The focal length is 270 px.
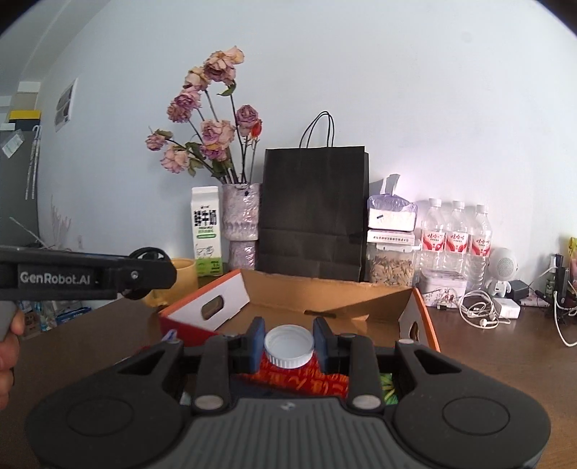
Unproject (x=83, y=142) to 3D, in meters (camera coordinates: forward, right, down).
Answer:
(1.106, -1.201, -0.685)

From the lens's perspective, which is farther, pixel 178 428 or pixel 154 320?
pixel 154 320

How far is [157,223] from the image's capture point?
3.139ft

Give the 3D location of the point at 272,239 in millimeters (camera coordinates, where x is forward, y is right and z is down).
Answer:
(658, -42, -51)

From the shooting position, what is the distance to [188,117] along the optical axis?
0.614 m

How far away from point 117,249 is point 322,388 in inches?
48.83

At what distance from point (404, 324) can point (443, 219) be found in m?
0.316

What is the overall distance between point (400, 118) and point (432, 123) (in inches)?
3.28

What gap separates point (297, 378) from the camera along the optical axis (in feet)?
0.848

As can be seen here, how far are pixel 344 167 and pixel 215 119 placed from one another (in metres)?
0.479

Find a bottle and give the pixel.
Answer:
(288,344)

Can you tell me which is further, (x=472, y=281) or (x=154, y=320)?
(x=472, y=281)

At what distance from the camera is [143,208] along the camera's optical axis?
3.194 ft

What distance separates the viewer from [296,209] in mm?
622

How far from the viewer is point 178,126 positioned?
0.821m

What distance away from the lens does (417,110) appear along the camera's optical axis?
54.3 cm

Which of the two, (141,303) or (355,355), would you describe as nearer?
(355,355)

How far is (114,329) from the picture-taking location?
1.264ft
